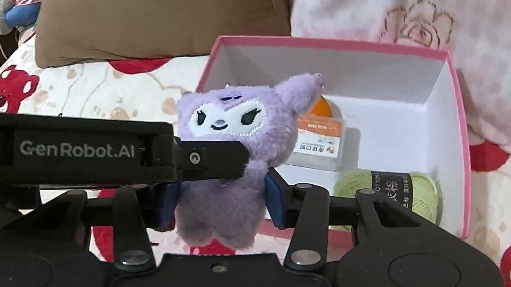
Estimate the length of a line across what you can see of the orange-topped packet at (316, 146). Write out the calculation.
Actual size ≈ 6.2 cm
Edge pixels: (313, 168), (321, 116)
Size in the image = sqrt((321 - 313)^2 + (168 - 116)^2) = 53 px
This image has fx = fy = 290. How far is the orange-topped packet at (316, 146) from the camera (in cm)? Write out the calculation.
Distance = focal length * actual size / size in the image = 290 * 6.2 / 53 = 33.9 cm
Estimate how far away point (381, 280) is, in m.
0.045
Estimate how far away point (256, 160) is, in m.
0.117
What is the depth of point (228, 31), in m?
0.424
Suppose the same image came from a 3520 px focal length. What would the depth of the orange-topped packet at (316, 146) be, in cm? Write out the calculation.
Distance = focal length * actual size / size in the image = 3520 * 6.2 / 53 = 411.8 cm
